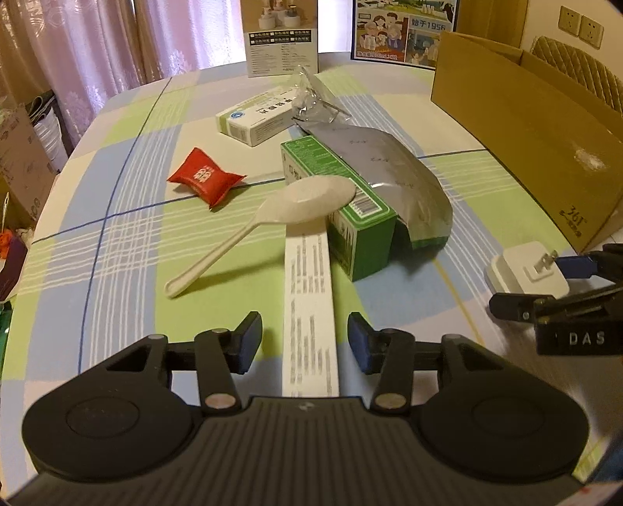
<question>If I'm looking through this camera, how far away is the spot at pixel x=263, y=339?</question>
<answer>172 mm</answer>
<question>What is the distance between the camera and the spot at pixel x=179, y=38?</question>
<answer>833 mm</answer>
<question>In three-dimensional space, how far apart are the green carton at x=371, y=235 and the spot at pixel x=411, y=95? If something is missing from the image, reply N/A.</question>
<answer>345 mm</answer>
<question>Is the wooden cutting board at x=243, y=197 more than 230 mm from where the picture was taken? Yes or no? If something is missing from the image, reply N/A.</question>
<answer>N/A</answer>
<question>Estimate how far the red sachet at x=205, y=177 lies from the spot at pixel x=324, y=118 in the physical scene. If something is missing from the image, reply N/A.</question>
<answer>127 mm</answer>
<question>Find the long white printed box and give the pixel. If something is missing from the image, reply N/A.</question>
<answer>x=307, y=288</answer>
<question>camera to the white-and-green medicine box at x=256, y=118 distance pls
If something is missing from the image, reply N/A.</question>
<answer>298 mm</answer>
